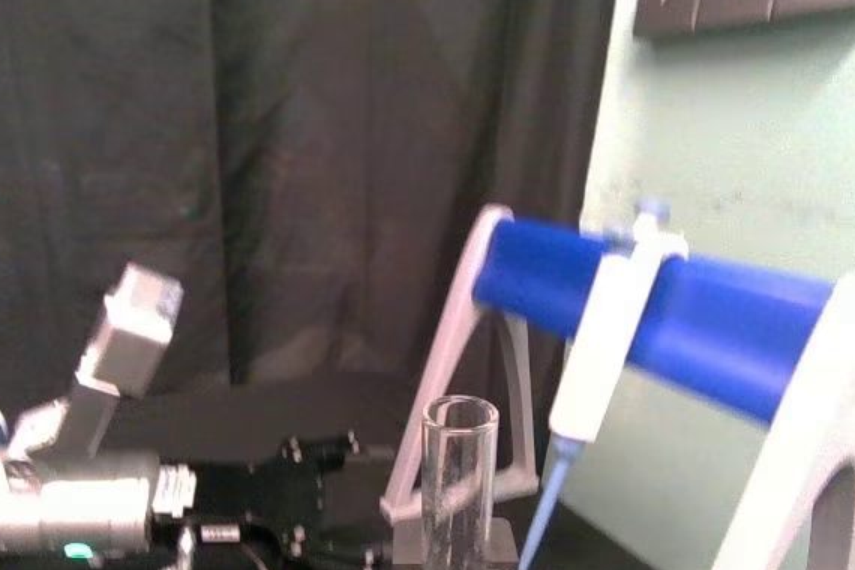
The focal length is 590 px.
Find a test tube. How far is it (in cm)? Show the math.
Pixel: (465, 456)
Edges: (423, 526), (489, 528)
Size in the image = √((489 − 423)² + (528 − 526)²) = 66 px
Actual size ≈ 1.6 cm
Distance = focal length × actual size ÷ size in the image = 590 × 1.6 ÷ 66 = 14.3 cm
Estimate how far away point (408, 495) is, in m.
0.528
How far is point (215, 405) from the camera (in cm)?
72.2
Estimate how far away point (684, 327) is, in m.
0.316
